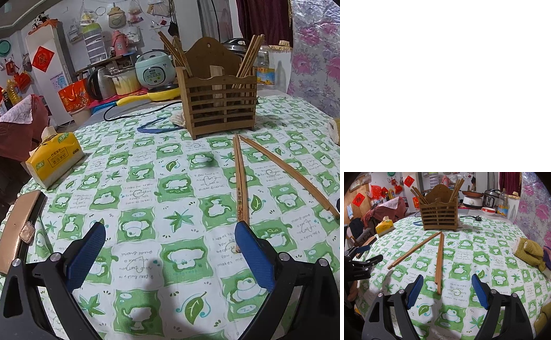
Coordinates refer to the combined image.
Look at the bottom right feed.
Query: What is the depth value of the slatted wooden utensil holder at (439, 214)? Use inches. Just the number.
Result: 10.8
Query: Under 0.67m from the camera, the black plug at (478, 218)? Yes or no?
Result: yes
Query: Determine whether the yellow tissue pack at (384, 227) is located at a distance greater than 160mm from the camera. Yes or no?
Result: yes
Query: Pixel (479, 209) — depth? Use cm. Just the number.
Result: 70.7
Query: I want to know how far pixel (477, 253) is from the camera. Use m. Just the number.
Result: 0.199
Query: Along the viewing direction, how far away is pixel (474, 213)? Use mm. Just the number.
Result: 581
